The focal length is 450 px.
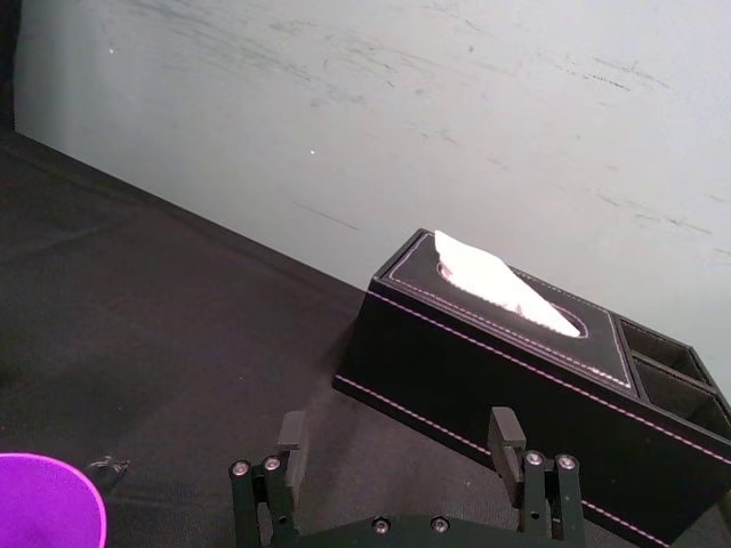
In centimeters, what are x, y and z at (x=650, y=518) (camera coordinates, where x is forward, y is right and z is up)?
(27.4, 17.2, -14.6)

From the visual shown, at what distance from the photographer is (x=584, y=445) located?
271 millimetres

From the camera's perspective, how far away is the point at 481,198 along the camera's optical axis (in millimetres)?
636

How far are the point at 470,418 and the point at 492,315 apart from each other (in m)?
0.069

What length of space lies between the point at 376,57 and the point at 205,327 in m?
0.462

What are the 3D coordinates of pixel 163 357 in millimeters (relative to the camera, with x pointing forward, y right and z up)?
(300, -138, -51)

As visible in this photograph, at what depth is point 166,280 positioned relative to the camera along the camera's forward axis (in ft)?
1.222

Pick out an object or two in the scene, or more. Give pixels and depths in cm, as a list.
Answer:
- purple cup (46, 499): 14.3 cm
- black tissue box (514, 364): 26.8 cm

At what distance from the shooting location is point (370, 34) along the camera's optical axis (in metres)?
0.610

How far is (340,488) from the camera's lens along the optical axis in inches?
10.10

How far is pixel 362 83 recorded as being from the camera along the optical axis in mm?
637

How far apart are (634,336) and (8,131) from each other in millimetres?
689

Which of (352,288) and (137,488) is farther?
(352,288)

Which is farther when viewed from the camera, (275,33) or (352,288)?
(275,33)

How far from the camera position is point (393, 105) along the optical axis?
2.074 feet

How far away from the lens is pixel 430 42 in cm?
58.9

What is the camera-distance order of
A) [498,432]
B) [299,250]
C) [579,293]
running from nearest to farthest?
[498,432] → [579,293] → [299,250]

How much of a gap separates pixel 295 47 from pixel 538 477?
668 mm
